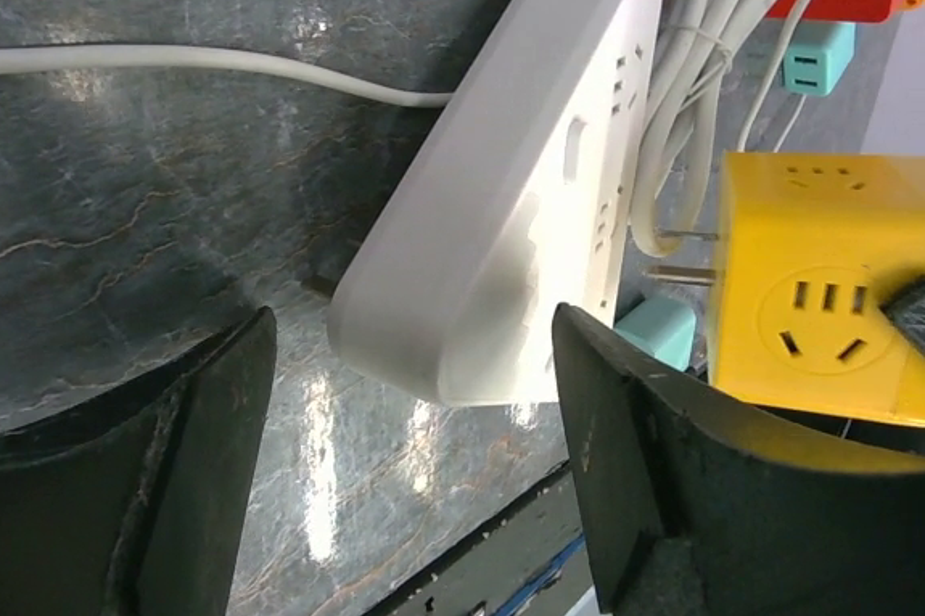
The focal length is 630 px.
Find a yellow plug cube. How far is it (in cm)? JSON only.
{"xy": [822, 230], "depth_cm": 15.1}
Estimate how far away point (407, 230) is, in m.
0.136
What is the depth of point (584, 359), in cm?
12.2
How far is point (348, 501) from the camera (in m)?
0.201
